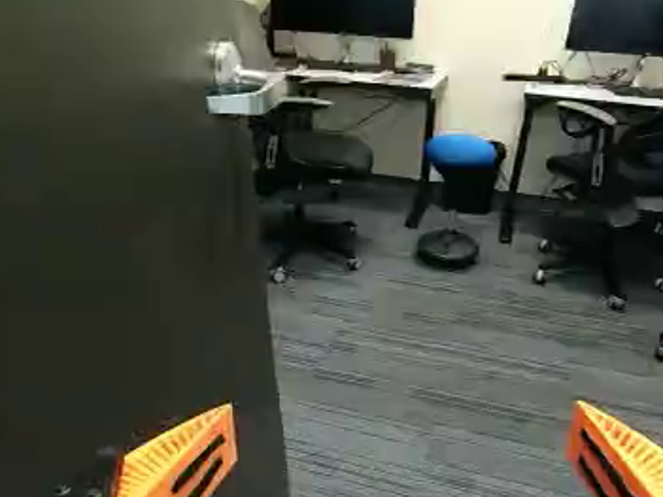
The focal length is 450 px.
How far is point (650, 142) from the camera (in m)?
1.730
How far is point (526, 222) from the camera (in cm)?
284.8
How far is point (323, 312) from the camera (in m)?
1.897
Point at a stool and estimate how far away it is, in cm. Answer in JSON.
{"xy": [469, 161], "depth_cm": 195.9}
